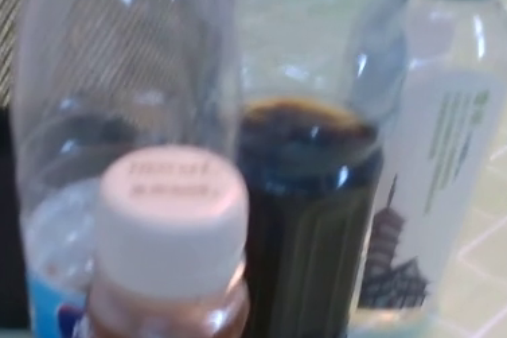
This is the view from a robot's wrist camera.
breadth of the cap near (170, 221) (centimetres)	3.1
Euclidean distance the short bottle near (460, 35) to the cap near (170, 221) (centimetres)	19.4
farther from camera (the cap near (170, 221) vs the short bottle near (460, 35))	short bottle
